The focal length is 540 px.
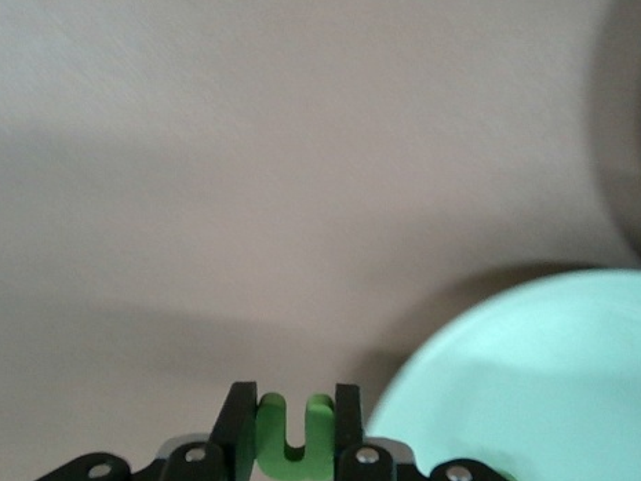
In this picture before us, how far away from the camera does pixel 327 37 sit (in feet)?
0.702

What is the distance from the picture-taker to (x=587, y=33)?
8.36 inches

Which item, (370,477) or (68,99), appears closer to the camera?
(370,477)

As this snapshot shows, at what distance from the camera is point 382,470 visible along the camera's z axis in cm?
11.4

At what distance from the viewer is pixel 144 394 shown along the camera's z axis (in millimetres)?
242

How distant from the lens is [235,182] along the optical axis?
225 mm

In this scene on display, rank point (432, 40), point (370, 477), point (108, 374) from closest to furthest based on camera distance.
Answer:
point (370, 477) < point (432, 40) < point (108, 374)

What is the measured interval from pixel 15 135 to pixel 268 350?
14.0 centimetres

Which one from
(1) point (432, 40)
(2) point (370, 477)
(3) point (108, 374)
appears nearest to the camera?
(2) point (370, 477)

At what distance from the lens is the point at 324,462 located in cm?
15.0

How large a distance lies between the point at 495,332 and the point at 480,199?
56 millimetres

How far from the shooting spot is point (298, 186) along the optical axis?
8.84 inches

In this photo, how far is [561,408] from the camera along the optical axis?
9.28 inches

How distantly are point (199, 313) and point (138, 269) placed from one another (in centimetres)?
3.2

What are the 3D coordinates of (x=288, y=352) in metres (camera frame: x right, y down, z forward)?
(-0.014, 0.049, 0.237)

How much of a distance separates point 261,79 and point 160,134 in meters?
0.048

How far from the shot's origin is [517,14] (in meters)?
0.211

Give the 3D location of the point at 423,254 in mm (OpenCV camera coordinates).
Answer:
(44, 6, 229)

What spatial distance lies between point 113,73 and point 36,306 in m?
0.107

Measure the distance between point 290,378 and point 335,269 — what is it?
54mm

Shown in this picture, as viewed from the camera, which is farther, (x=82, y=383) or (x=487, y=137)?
(x=82, y=383)

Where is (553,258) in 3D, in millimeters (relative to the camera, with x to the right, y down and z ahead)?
(100, 8, 228)

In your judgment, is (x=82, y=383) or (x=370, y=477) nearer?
(x=370, y=477)
